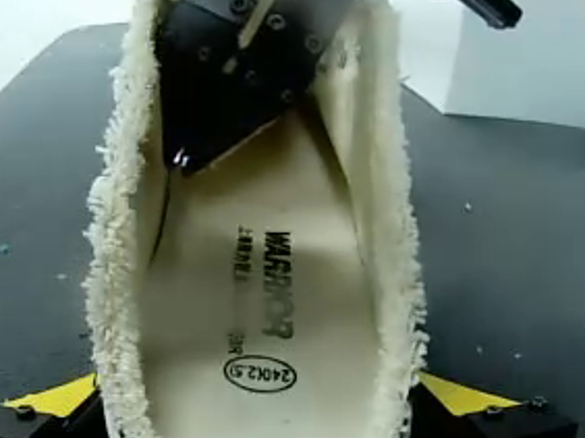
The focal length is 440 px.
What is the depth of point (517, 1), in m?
0.281
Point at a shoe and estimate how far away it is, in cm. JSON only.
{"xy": [254, 285], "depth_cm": 11.8}
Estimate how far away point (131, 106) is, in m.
0.096
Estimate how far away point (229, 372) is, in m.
0.100
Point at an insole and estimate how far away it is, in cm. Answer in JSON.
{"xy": [258, 335], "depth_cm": 10.9}
